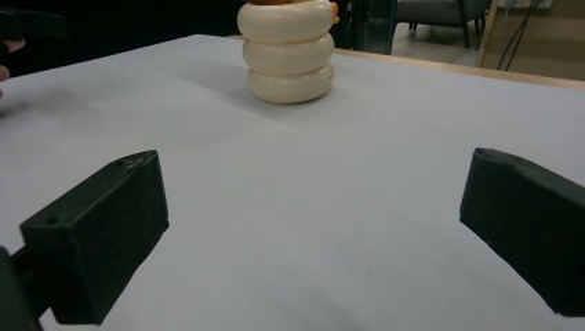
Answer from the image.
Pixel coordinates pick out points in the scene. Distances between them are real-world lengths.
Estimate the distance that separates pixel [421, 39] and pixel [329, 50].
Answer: 355.0 centimetres.
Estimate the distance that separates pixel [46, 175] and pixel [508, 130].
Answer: 39.8 centimetres.
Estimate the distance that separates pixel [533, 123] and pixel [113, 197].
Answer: 32.6 centimetres.
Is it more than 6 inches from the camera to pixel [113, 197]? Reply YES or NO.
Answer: NO.
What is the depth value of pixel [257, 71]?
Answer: 33.0 centimetres.
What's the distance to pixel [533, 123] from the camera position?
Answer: 26.5 centimetres.
